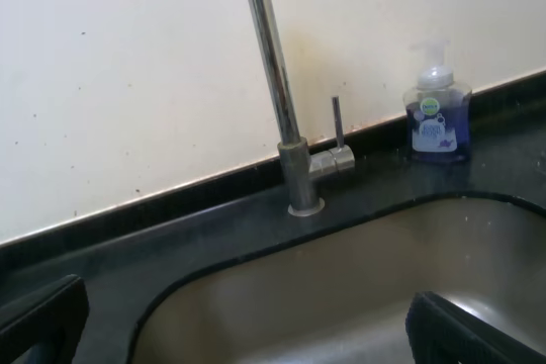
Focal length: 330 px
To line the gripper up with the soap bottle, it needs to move 23 cm to the right.
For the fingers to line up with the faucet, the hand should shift 3 cm to the right.
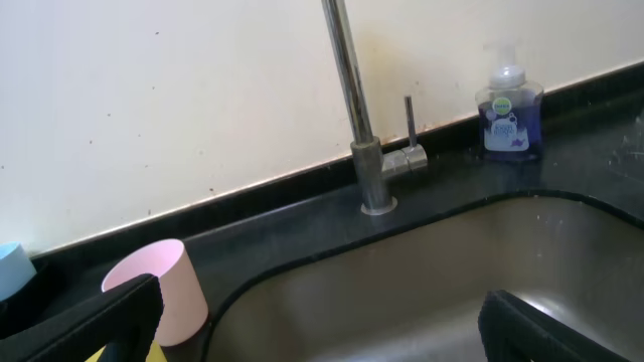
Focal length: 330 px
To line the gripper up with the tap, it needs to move 2 cm to the right.
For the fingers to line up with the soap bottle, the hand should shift 23 cm to the right.
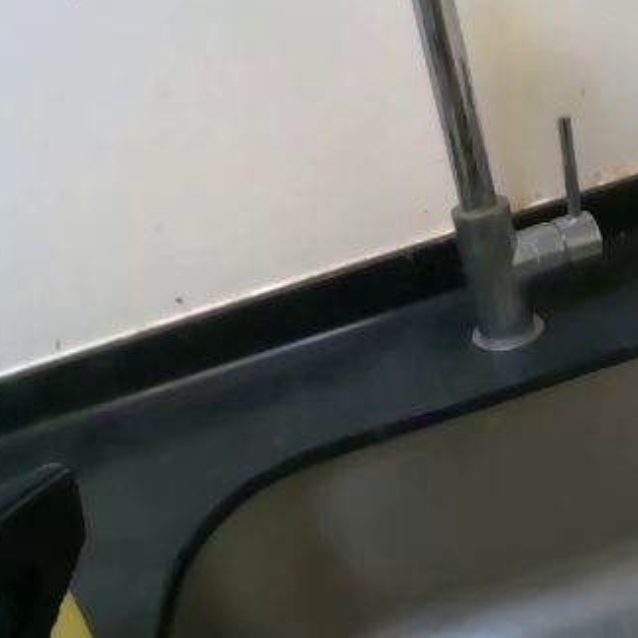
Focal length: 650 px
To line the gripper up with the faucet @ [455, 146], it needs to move 3 cm to the right.
